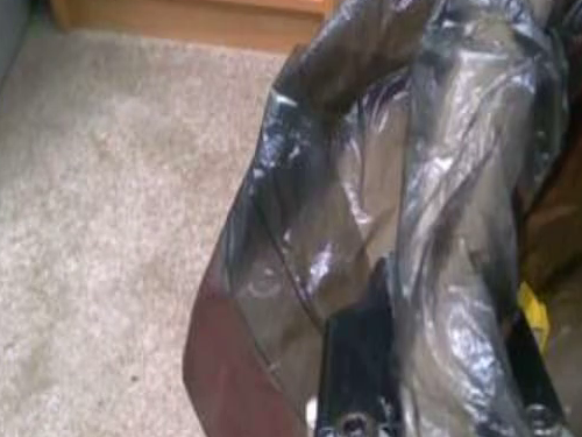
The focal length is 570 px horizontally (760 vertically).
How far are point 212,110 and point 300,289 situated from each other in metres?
0.56

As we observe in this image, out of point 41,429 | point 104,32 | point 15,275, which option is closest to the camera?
point 41,429

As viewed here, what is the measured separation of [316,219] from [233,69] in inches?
24.07

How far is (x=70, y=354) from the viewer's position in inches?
20.32

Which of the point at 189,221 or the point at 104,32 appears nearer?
the point at 189,221

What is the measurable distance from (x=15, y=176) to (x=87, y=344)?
0.21m

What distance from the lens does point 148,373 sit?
501 mm

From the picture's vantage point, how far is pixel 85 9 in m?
0.82

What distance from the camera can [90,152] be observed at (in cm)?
67.9

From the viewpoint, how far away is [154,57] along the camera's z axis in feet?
2.57

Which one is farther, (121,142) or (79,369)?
(121,142)

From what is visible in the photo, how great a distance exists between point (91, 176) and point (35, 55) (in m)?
0.21

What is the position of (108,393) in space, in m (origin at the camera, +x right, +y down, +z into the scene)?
(-0.149, 0.109, 0.491)

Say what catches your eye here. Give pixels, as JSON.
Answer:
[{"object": "dark bag", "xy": [461, 237]}]

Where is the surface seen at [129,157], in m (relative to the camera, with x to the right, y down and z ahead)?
(-0.175, -0.049, 0.671)

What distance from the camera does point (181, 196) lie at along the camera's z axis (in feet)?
2.07

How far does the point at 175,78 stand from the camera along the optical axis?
2.476 feet

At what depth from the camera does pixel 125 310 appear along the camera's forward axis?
1.781ft
